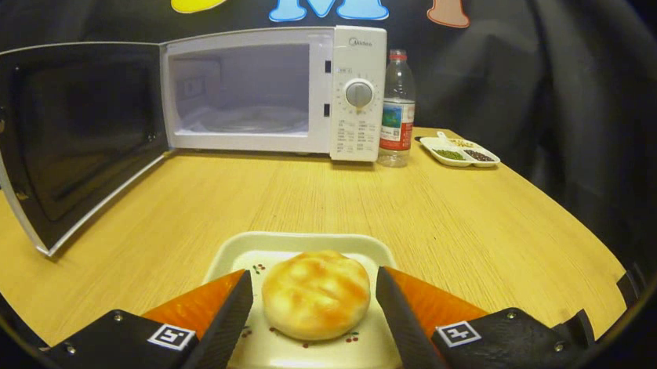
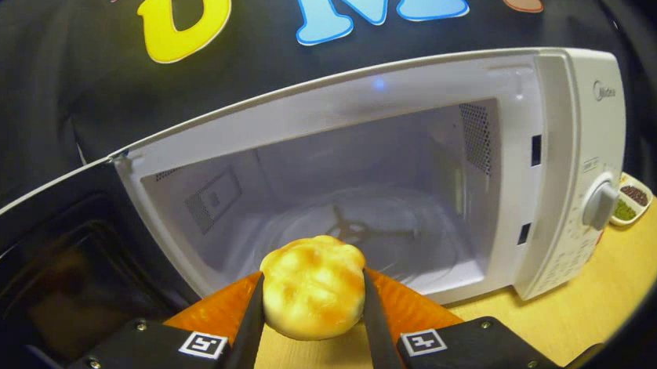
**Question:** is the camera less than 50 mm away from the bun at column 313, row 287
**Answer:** no

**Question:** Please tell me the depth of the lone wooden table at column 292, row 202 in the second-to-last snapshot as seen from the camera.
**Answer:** 322 mm

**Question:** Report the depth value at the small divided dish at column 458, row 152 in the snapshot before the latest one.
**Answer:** 493 mm

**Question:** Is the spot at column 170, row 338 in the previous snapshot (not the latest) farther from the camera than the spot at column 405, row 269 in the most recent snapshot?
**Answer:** no

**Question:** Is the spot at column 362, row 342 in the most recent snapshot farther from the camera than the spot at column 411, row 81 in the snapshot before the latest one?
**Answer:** no

